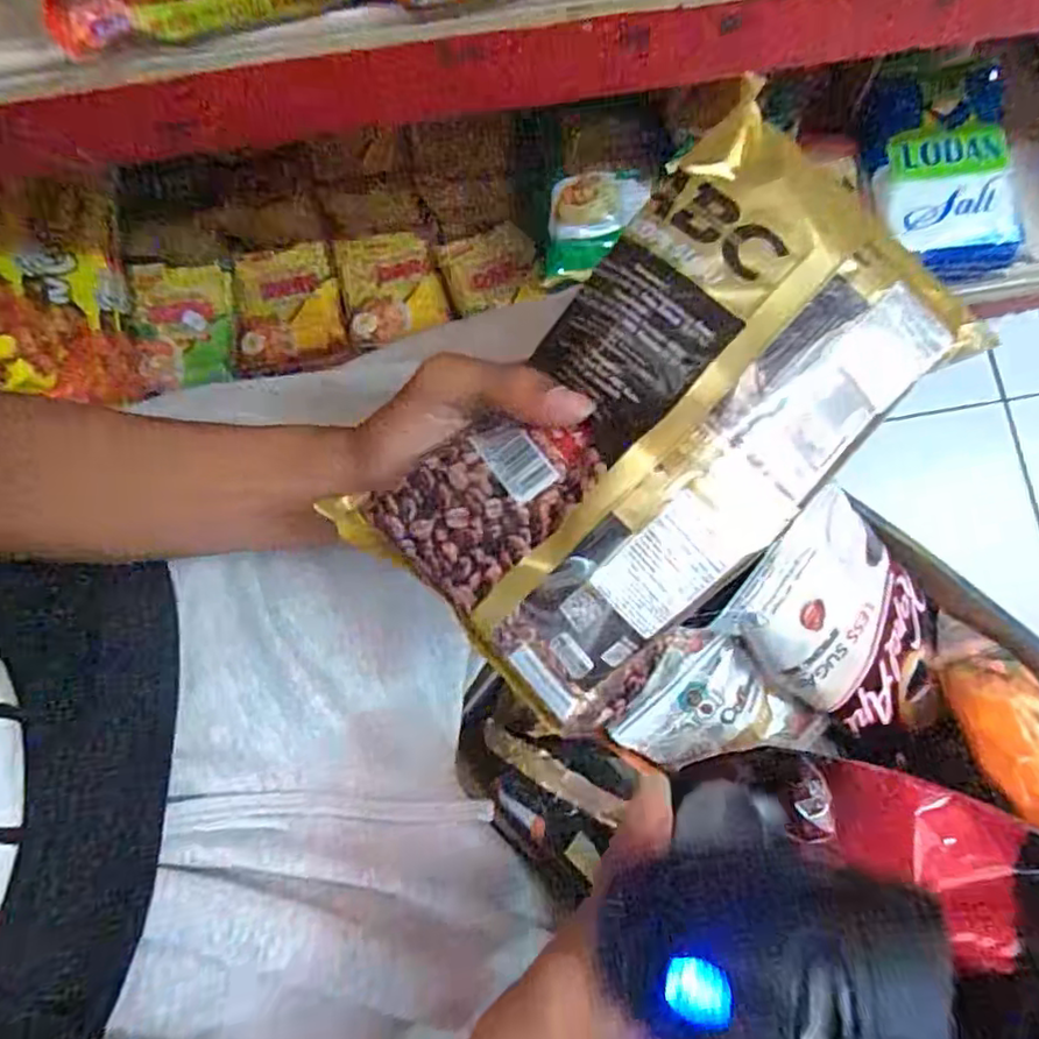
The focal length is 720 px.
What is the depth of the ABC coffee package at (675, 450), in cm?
24.9
